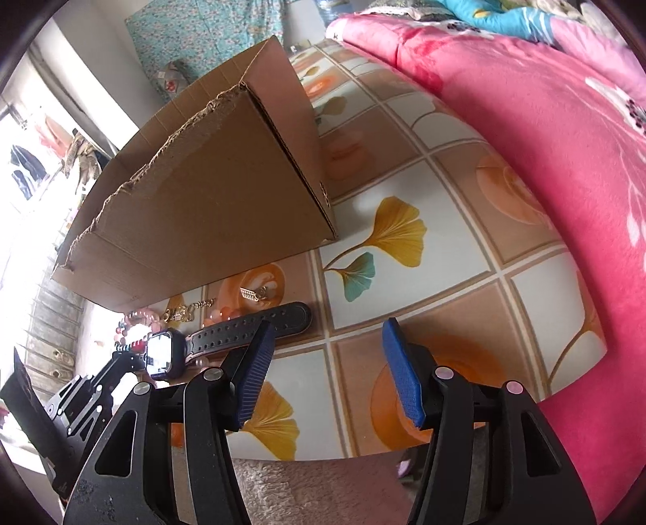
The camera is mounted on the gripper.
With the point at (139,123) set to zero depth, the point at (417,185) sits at -101.2 cm.
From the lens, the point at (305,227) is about 14.7 cm away.
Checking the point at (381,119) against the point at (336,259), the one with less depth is the point at (336,259).
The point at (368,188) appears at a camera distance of 16.9 cm.
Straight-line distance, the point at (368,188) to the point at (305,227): 5.7 cm.
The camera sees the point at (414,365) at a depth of 7.9 cm.
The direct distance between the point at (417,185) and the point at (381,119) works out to 9.0 cm.
